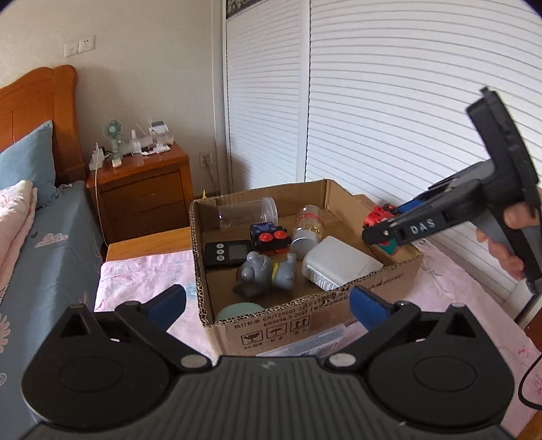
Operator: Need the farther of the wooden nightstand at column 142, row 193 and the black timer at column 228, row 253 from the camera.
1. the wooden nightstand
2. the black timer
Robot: 1. the wooden nightstand
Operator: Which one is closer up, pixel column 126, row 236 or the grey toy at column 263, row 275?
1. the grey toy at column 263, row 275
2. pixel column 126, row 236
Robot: 1. the grey toy at column 263, row 275
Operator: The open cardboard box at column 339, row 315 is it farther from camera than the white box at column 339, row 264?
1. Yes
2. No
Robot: 2. No
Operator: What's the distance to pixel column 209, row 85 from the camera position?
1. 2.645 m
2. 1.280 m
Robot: 2. 1.280 m
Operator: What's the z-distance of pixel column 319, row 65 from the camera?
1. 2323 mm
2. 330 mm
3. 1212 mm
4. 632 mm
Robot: 4. 632 mm
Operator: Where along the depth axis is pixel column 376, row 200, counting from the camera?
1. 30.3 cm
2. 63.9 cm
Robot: 2. 63.9 cm
